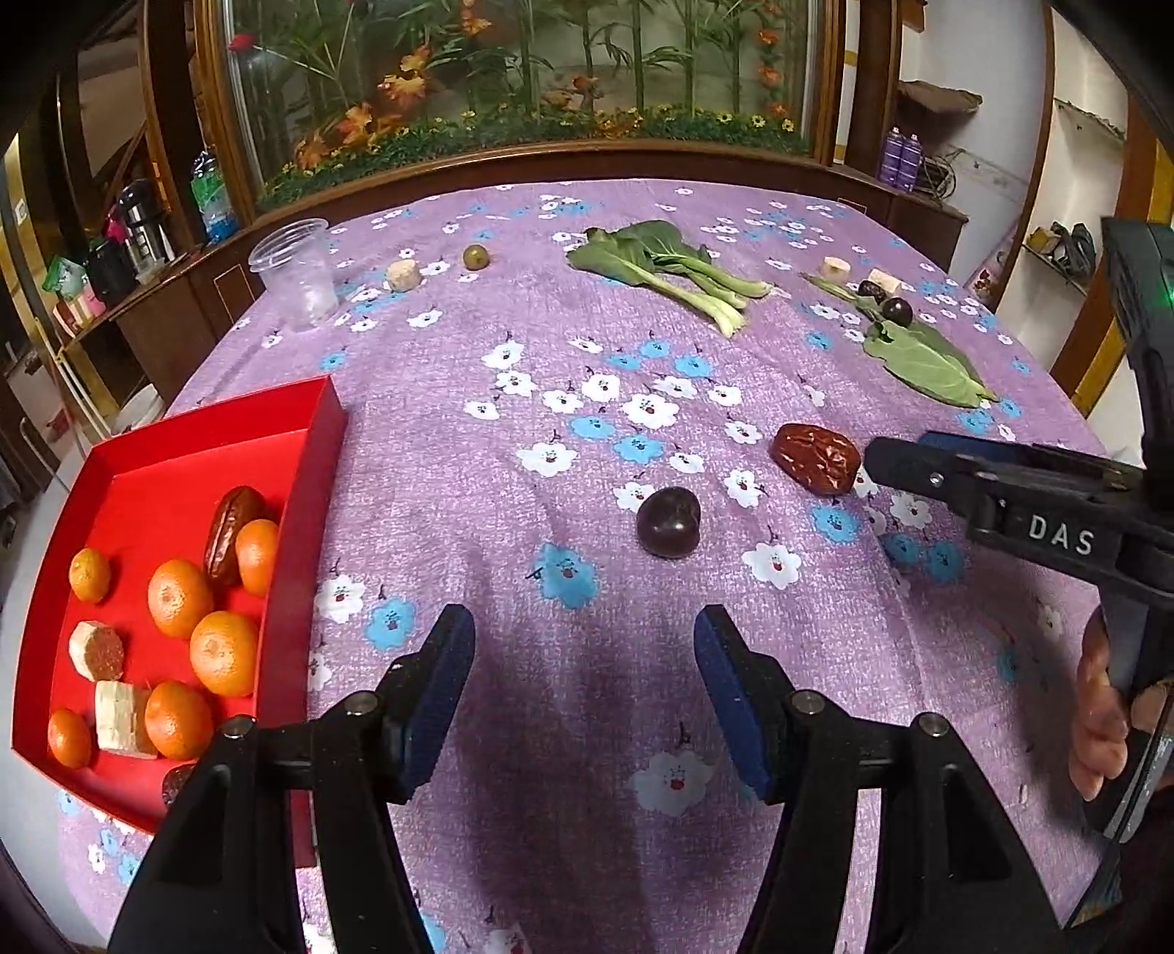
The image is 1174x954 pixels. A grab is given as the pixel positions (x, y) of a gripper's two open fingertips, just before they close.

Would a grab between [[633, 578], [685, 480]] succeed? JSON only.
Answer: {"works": true}

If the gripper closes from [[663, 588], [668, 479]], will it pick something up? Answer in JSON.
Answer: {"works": true}

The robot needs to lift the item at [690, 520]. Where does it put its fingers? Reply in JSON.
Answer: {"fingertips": [[610, 520], [725, 544]]}

